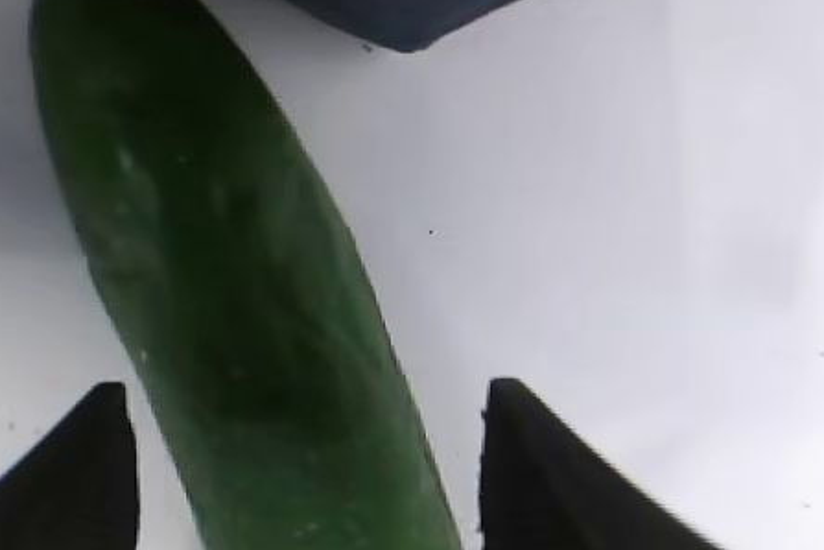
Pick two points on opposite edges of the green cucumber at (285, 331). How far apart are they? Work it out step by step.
Actual span ≈ 3.9 cm
Opposite edges: (145, 385), (374, 298)
Span in the image = sqrt((374 - 145)^2 + (385 - 298)^2) = 245 px
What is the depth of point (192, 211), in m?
0.128
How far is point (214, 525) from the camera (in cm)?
14.2
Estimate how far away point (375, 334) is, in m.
0.145
